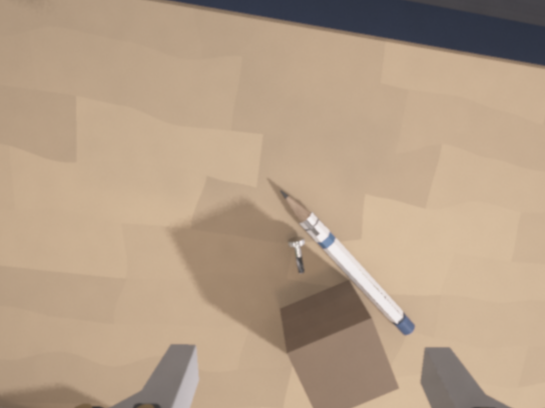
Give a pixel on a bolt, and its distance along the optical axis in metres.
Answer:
[298, 251], 0.225 metres

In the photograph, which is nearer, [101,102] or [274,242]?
[101,102]

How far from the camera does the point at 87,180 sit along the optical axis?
0.707 feet

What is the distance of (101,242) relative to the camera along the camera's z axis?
0.224 metres

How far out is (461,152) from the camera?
0.735ft

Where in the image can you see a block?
[336,350]

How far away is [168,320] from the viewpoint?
0.237m

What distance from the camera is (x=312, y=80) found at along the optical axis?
210 millimetres

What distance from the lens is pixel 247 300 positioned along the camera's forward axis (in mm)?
237

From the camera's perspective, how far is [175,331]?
0.239 metres

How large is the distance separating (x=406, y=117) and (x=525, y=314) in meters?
0.156

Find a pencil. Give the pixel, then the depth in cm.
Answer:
[351,266], 22.6 cm

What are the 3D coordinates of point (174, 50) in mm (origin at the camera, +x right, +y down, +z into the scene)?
(-49, -77, 203)

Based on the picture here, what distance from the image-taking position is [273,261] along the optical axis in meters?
0.233

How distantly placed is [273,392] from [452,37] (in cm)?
86.8

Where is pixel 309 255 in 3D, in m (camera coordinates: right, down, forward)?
(0.022, 0.031, 0.233)

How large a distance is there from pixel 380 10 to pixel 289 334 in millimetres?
818
